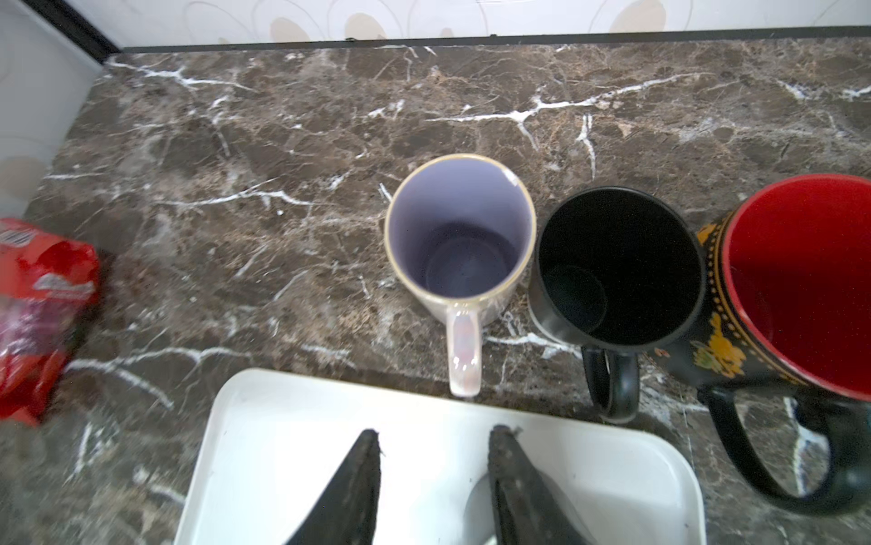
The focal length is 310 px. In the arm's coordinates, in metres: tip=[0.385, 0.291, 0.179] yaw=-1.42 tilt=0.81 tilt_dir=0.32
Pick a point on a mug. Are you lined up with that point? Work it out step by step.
Mug: at (449, 203)
Where the gripper would land, going straight down: (465, 404)
Offset right in the picture ≈ -0.001 m
Offset up in the picture ≈ 0.124 m
Picture right, in the arm's axes = (cos(yaw), sin(yaw)) = (cos(-1.42), sin(-1.42)) = (0.150, -0.989)
Picture up, in the arm's axes = (-sin(yaw), cos(yaw)) = (0.989, 0.150)
Move = offset right · picture right + offset up · picture up = -0.001 · (0.150, -0.989) + 0.124 · (0.989, 0.150) = (0.122, 0.020) m
Target = tip + move = (0.385, 0.291) + (0.122, 0.020) = (0.507, 0.311) m
Distance to move = √(0.122² + 0.020²) = 0.124 m
Lined up (within 0.02 m)? 0.124 ≥ 0.02, so no
